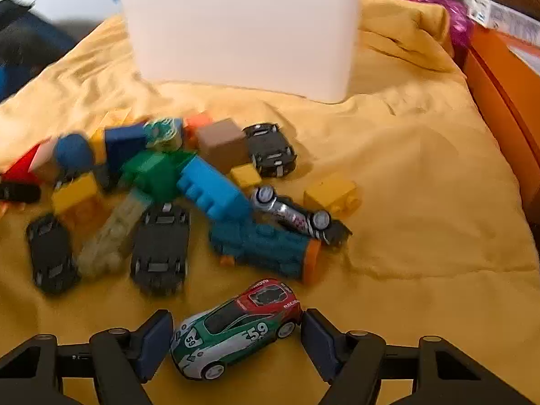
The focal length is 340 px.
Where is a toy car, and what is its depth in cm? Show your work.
Location: (236, 335)
Endpoints: (175, 365), (294, 293)
Size in the image = sqrt((294 - 175)**2 + (365 - 293)**2) = 139 px
True size ~ 5.9 cm
Distance from the camera = focal length * true size / size in the image = 340 * 5.9 / 139 = 14.4 cm
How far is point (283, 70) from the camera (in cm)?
30.1
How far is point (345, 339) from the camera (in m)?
0.097
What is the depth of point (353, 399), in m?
0.062
